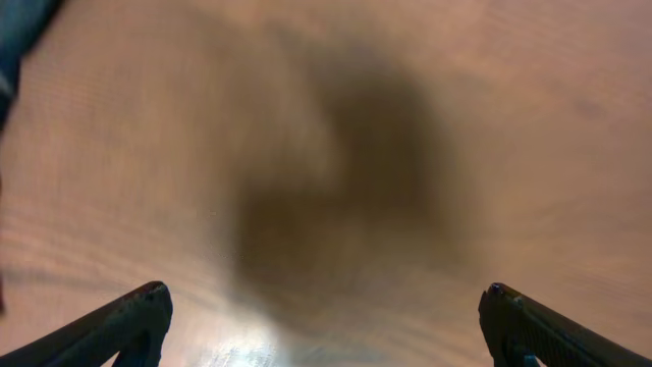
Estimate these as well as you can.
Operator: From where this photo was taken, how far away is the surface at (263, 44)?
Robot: 8.4in
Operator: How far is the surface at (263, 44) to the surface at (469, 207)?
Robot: 6.5in
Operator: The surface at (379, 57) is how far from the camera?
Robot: 8.5in
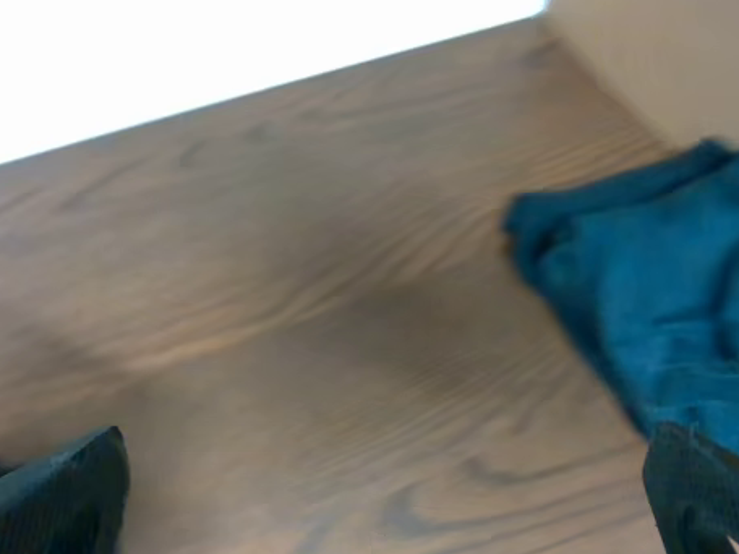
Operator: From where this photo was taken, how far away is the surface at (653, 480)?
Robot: 3.6in
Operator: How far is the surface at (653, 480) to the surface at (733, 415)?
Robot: 15.5in
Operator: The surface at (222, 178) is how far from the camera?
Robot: 24.2in
